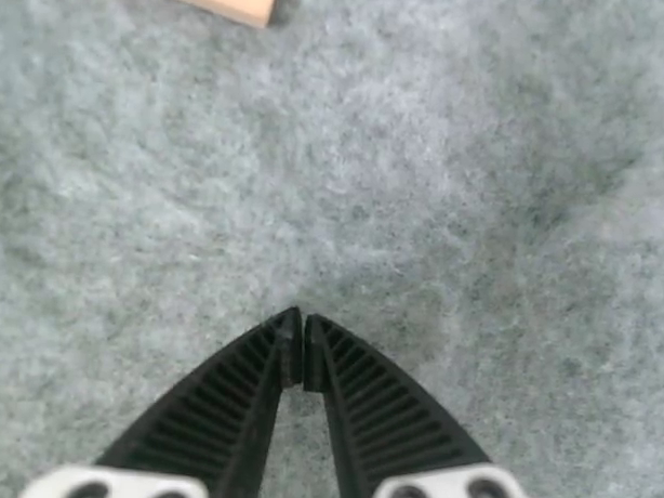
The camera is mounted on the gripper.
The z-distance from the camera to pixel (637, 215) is 0.143 m.
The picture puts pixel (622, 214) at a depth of 0.142 m.
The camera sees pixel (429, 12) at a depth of 0.130 m.
